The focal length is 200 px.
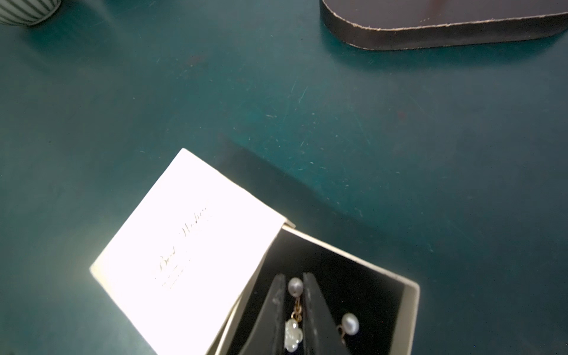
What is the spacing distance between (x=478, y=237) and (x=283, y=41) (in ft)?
0.704

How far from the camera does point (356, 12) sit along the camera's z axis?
0.170 m

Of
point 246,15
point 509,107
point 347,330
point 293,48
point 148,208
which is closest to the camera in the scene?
point 347,330

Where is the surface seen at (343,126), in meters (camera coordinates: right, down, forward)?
(0.044, -0.035, 0.158)

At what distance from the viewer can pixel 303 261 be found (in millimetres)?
103

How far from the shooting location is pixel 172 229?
0.370 ft

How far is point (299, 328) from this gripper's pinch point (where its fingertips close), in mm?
21

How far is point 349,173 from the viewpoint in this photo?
0.475 ft

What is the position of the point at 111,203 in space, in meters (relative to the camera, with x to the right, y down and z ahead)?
(-0.145, 0.023, 0.164)

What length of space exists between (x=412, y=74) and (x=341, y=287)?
0.543ft

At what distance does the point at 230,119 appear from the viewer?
0.175 metres

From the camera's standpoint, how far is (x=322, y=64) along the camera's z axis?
18.3cm

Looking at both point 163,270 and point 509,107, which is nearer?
point 163,270

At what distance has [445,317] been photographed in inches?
4.36

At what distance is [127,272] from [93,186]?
11.2 centimetres

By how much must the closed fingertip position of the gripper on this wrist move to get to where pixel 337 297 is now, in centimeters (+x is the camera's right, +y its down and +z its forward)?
(2.4, 0.7, 0.4)

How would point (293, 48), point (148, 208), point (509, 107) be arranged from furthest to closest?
1. point (293, 48)
2. point (509, 107)
3. point (148, 208)

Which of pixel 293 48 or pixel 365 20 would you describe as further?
pixel 293 48

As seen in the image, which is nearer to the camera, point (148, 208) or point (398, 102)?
point (148, 208)

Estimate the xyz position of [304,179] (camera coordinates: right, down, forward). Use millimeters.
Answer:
(13, 4, 147)

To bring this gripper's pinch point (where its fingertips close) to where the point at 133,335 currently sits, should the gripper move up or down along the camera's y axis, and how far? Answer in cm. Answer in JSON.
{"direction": "down", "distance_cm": 4.7}

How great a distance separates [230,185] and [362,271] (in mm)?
83

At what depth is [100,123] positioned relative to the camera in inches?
7.70

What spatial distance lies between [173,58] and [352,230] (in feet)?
0.776

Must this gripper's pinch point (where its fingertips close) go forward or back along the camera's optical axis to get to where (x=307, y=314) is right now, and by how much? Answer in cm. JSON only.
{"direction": "back", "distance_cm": 1.8}

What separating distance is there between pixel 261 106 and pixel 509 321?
0.672ft

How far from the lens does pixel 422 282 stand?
11.8 cm
